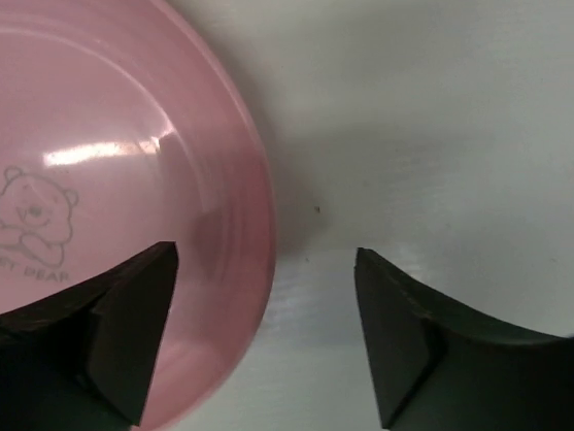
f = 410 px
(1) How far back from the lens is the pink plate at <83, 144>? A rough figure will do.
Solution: 6 inches.
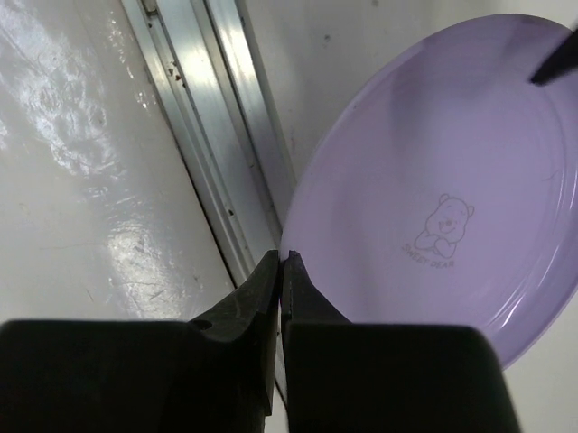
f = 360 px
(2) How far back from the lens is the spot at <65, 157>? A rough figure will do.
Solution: 8 inches.
